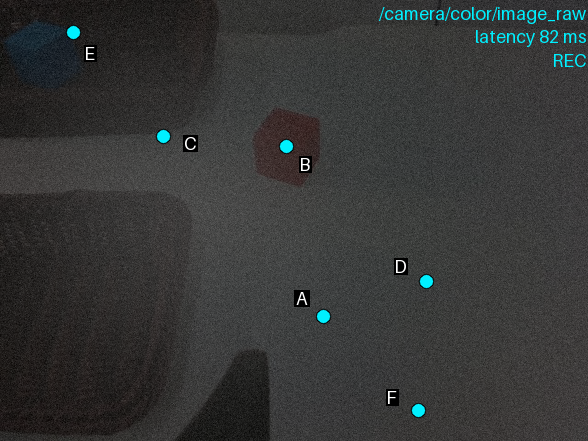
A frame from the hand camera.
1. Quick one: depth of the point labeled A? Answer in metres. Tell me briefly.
0.445 metres, roughly.
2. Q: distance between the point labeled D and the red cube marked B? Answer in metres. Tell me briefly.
It comes to 0.174 metres.
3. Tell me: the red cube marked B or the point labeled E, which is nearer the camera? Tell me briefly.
Looks like the red cube marked B.
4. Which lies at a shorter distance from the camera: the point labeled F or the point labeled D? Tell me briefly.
Should be the point labeled F.
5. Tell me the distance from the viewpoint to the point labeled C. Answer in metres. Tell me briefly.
It's roughly 0.598 metres from the lens.
